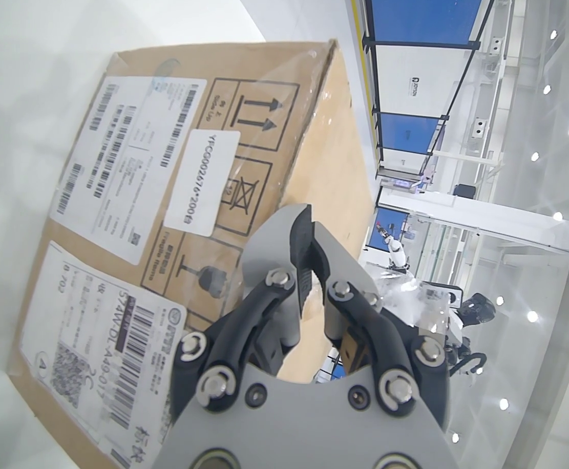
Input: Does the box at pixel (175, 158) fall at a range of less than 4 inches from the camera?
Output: Nope
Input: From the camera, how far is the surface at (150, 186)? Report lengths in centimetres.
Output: 12.6 centimetres
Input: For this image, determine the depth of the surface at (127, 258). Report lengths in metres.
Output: 0.125 metres
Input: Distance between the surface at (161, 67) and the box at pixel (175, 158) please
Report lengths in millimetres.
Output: 61 millimetres
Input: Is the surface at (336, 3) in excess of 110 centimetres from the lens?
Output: Yep
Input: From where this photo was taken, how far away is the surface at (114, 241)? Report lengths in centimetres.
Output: 13.0 centimetres
